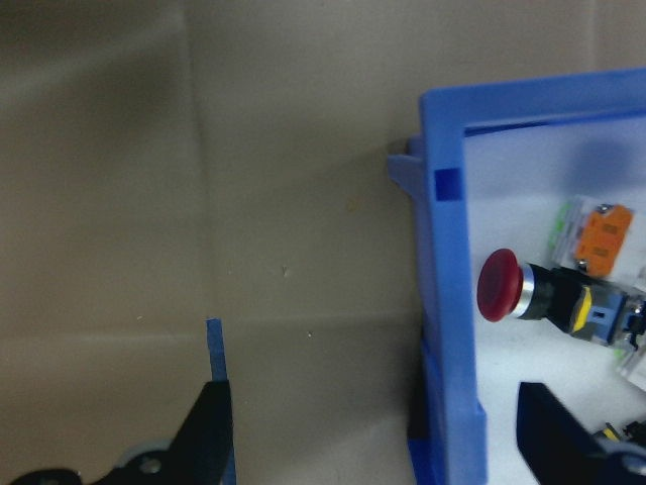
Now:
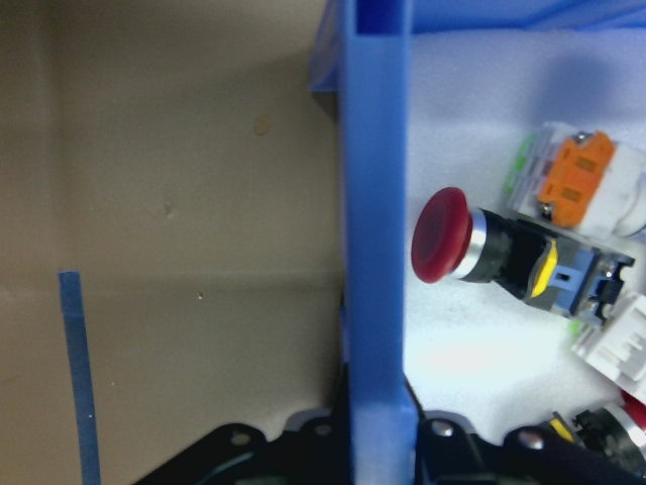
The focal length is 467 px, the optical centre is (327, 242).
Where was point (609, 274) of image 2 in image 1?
[637, 311]
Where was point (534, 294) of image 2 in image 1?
[575, 329]
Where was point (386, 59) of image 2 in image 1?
[455, 218]
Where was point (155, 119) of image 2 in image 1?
[274, 205]
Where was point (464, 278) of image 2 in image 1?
[520, 317]
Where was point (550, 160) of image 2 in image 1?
[581, 226]
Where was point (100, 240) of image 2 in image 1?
[235, 295]
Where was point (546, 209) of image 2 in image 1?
[582, 263]
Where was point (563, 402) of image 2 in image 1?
[615, 415]
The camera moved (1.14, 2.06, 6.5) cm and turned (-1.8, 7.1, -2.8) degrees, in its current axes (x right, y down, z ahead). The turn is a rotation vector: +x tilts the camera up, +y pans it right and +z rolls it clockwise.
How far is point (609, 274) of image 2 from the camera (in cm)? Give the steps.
Same point in image 1: (637, 311)
Lens distortion: small
Without the rotation = (637, 311) rotated by (1.8, -7.1, 2.8) degrees = (555, 304)
Parallax in x = 555 - 609 = -54 px
Pixels from centre = 555 - 327 = 228 px
Depth = (focal length * move right - pixels from centre * move ahead) / parallax = (467 * 1.14 - 228 * 6.5) / (-54) = (532.38 - 1482) / (-54) = -949.62 / (-54) = 17.6 cm
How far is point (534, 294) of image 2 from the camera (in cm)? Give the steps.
Same point in image 1: (575, 329)
Lens distortion: small
Without the rotation = (575, 329) rotated by (1.8, -7.1, 2.8) degrees = (500, 320)
Parallax in x = 500 - 534 = -34 px
Pixels from centre = 500 - 327 = 173 px
Depth = (focal length * move right - pixels from centre * move ahead) / parallax = (467 * 1.14 - 173 * 6.5) / (-34) = (532.38 - 1124.5) / (-34) = -592.12 / (-34) = 17.4 cm
